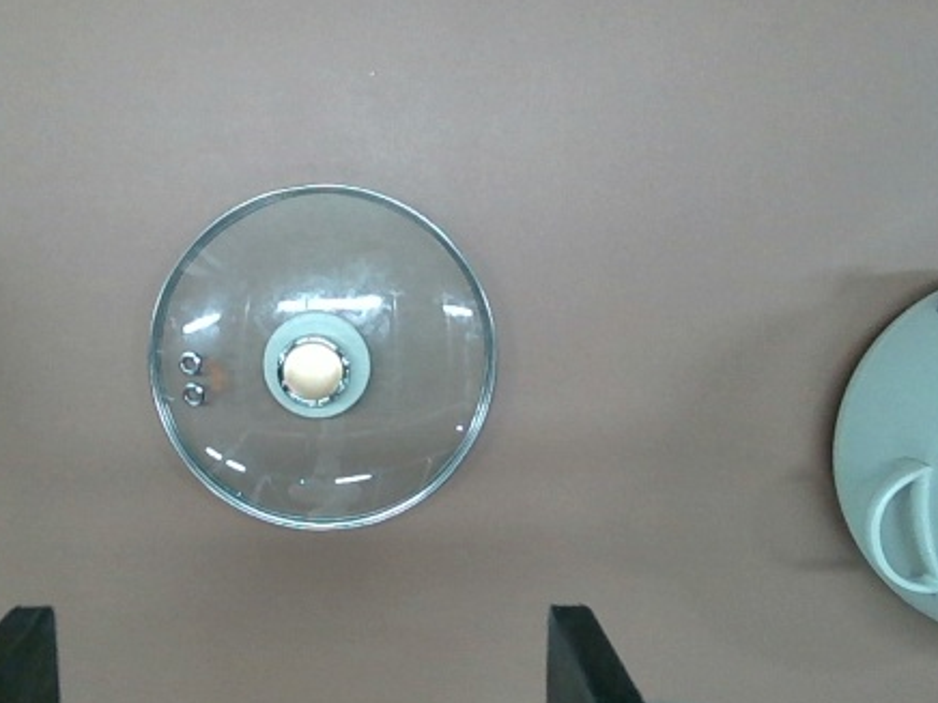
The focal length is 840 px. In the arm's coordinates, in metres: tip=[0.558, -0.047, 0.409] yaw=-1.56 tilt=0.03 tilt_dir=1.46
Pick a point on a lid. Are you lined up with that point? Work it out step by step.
Lid: at (323, 327)
Going straight down, the gripper lands at: (360, 353)
Error right in the image ≈ -0.024 m
Error up in the image ≈ 0.017 m
Image right, in the arm's axes = (cos(yaw), sin(yaw)) = (cos(-1.56), sin(-1.56)) = (0.011, -1.000)
Image up, in the arm's axes = (-sin(yaw), cos(yaw)) = (1.000, 0.011)
Move = error right * image right + error up * image up = -0.024 * (0.011, -1.000) + 0.017 * (1.000, 0.011) = (0.017, 0.024) m
New position = tip + move = (0.558, -0.047) + (0.017, 0.024) = (0.575, -0.023) m
Distance to move = sqrt(0.017^2 + 0.024^2) = 0.029 m
Lined up (within 0.02 m)? 0.029 >= 0.02, so no
